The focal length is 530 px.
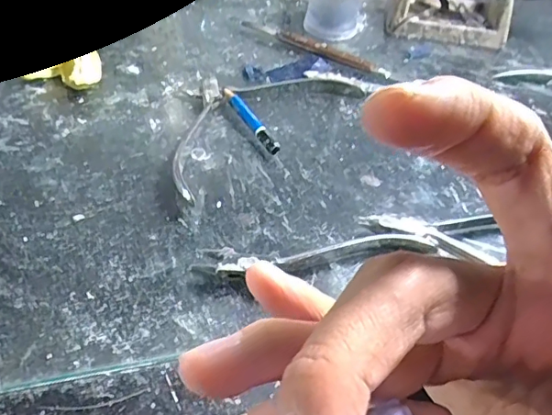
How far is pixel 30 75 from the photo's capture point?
1.178ft

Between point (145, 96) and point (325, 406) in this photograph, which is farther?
point (145, 96)

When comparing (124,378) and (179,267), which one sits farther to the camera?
(179,267)

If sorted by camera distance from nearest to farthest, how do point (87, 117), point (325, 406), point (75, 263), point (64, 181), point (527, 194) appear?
point (325, 406), point (527, 194), point (75, 263), point (64, 181), point (87, 117)

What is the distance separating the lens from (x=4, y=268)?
25.6 centimetres

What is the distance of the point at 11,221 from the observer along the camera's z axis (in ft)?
0.903

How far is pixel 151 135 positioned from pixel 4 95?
0.340ft

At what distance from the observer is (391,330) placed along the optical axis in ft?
0.304

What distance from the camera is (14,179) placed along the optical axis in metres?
0.297

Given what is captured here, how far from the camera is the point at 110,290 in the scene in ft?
0.834

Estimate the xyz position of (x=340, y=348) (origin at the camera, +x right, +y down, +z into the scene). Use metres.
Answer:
(0.011, 0.023, 0.087)

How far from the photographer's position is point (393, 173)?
1.075ft

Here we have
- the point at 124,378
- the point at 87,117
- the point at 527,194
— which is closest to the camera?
the point at 527,194

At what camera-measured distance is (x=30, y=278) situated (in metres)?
0.253

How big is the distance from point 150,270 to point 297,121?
150 millimetres

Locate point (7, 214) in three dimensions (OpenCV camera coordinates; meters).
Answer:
(-0.140, 0.004, 0.279)

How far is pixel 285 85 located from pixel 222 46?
0.222ft

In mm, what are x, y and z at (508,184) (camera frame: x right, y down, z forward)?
(47, -5, 108)

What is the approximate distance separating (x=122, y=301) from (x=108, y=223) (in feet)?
0.160

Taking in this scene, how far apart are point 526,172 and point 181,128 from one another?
262mm

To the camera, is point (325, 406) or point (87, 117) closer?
point (325, 406)

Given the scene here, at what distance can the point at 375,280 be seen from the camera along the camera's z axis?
98mm

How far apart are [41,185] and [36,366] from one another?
109 mm
